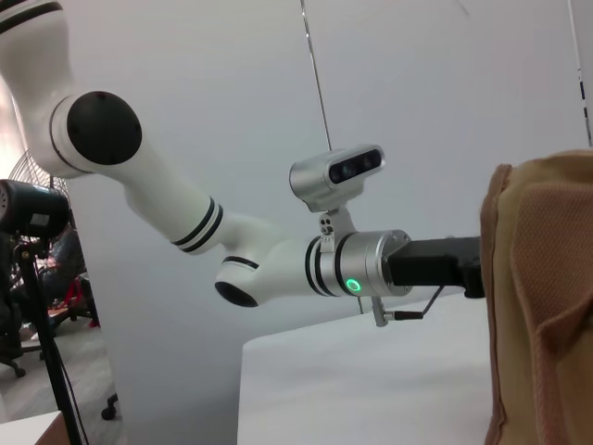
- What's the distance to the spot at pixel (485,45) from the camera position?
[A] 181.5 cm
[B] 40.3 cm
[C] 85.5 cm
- C
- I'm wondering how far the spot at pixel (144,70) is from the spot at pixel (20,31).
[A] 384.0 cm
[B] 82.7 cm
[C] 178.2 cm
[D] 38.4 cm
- D
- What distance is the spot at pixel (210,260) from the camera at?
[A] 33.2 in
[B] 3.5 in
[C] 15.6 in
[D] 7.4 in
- A
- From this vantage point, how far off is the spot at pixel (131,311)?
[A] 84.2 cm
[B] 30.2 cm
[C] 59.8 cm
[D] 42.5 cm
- A
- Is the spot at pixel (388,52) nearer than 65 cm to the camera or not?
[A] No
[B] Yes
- A
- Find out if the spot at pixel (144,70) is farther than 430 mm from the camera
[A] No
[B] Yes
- B
